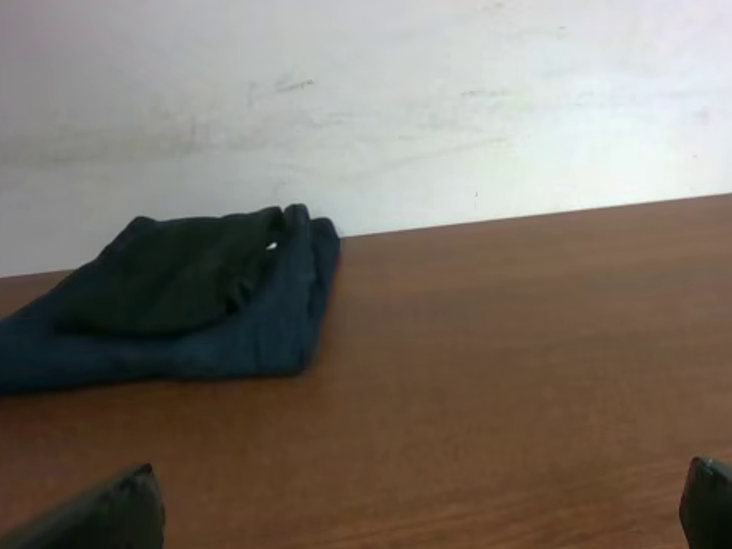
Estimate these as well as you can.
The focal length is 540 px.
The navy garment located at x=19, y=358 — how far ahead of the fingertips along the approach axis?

It's 261 mm.

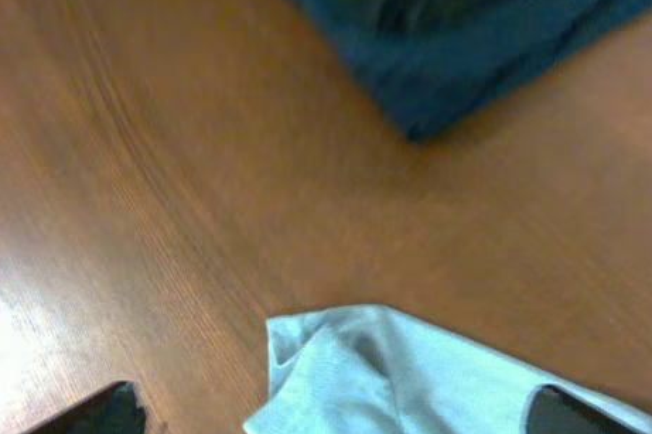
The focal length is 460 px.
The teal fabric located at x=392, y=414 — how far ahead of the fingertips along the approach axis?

It's 124 mm.

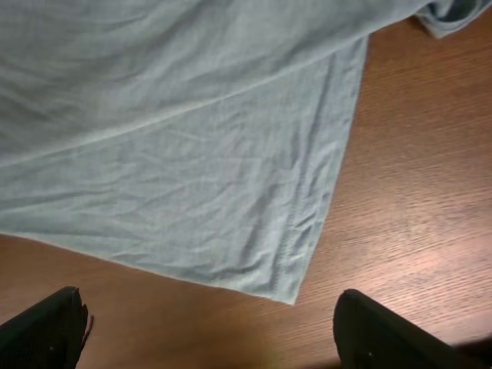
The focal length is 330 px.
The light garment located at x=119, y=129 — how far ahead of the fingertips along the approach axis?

It's 185 mm.

